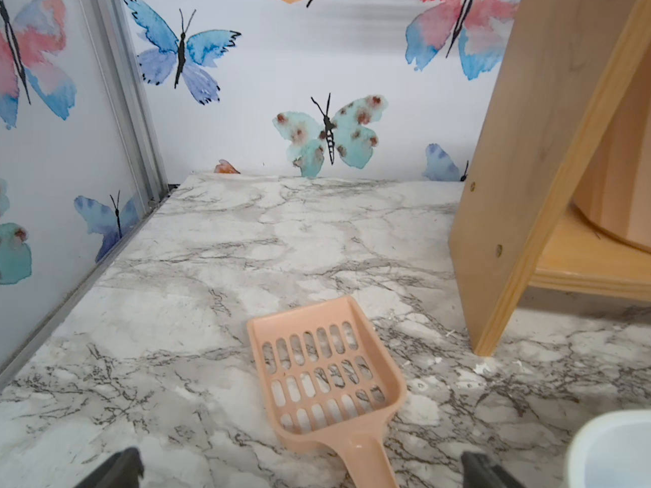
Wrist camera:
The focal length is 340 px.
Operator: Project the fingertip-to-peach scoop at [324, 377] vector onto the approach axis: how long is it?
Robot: About 12.4 cm
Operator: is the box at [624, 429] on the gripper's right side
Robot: Yes
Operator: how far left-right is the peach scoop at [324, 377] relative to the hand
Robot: 2.0 cm right
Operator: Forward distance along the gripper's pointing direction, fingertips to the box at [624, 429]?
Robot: About 4.2 cm
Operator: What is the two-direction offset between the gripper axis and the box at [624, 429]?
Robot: 14.5 cm right; 3.6 cm down
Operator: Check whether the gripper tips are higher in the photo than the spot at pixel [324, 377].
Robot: No
